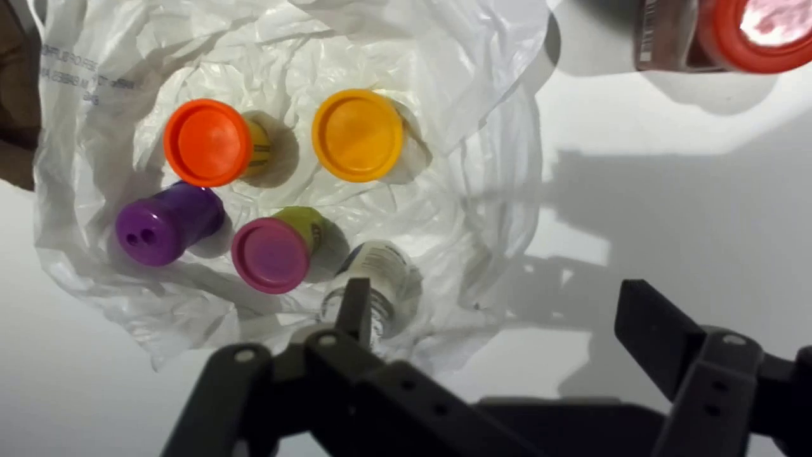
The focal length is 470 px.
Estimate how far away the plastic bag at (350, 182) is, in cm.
28.7
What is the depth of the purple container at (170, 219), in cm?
31.6
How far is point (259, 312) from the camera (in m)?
0.358
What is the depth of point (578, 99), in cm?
27.8
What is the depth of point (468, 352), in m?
0.342
